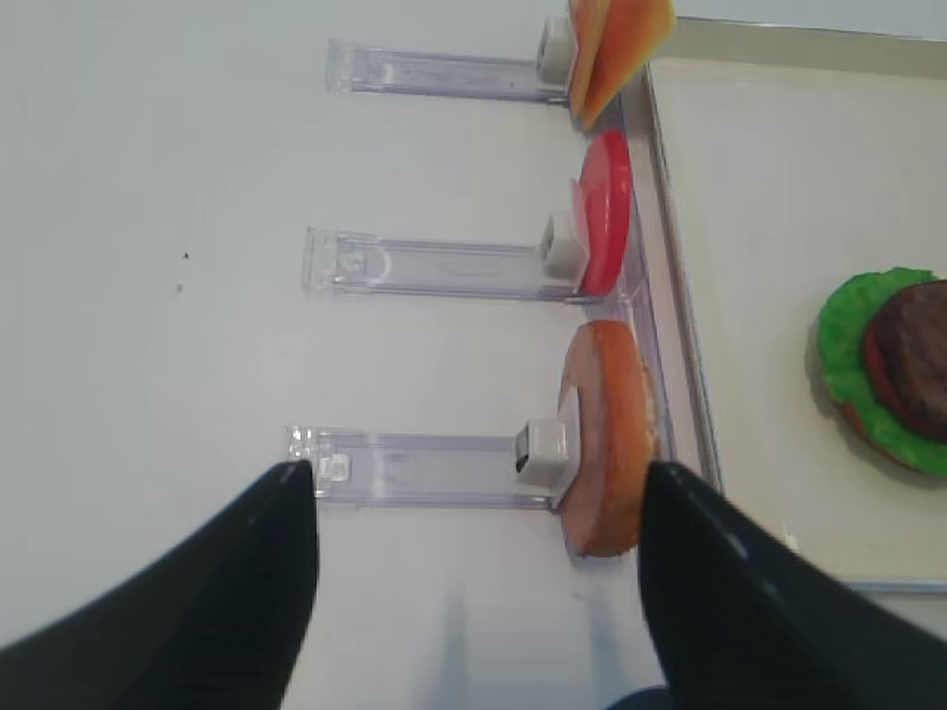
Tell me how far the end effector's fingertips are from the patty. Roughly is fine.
~31 centimeters
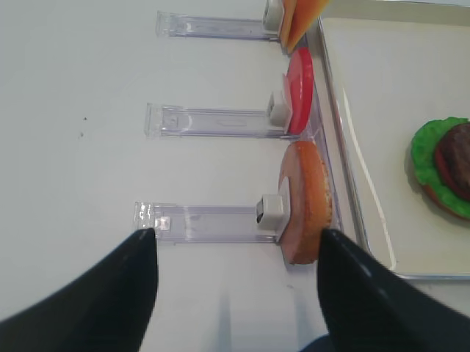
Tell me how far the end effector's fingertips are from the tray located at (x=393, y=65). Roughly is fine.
~41 centimeters
